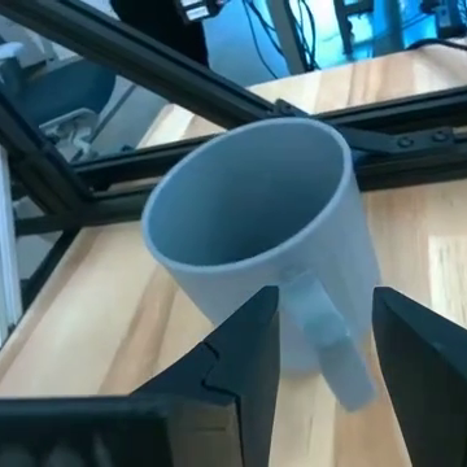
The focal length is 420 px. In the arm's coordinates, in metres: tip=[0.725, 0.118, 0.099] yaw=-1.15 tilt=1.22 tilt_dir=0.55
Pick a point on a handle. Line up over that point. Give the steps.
Handle: pixel (308, 306)
Where the gripper would land: (359, 358)
Error right in the image ≈ -0.012 m
Error up in the image ≈ 0.013 m
Image right, in the arm's axes = (cos(yaw), sin(yaw)) = (cos(-1.15), sin(-1.15)) = (0.408, -0.913)
Image up, in the arm's axes = (-sin(yaw), cos(yaw)) = (0.913, 0.408)
Move = error right · image right + error up · image up = -0.012 · (0.408, -0.913) + 0.013 · (0.913, 0.408) = (0.007, 0.016) m
Target = tip + move = (0.725, 0.118) + (0.007, 0.016) = (0.732, 0.134) m
Distance to move = √(0.007² + 0.016²) = 0.017 m
Lined up to begin with (within 0.02 m)? 0.017 < 0.02, so yes
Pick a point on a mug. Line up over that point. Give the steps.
Mug: pixel (256, 222)
Where the gripper would land: (359, 358)
Error right in the image ≈ -0.045 m
Error up in the image ≈ 0.089 m
Image right, in the arm's axes = (cos(yaw), sin(yaw)) = (cos(-1.15), sin(-1.15)) = (0.408, -0.913)
Image up, in the arm's axes = (-sin(yaw), cos(yaw)) = (0.913, 0.408)
Move = error right · image right + error up · image up = -0.045 · (0.408, -0.913) + 0.089 · (0.913, 0.408) = (0.063, 0.077) m
Target = tip + move = (0.725, 0.118) + (0.063, 0.077) = (0.788, 0.195) m
Distance to move = √(0.063² + 0.077²) = 0.099 m
Lined up to begin with (within 0.02 m)? 0.099 ≥ 0.02, so no
